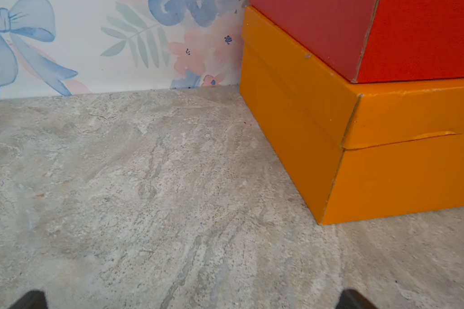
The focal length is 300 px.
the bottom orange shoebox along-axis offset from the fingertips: 126 millimeters
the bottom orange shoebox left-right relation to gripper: right
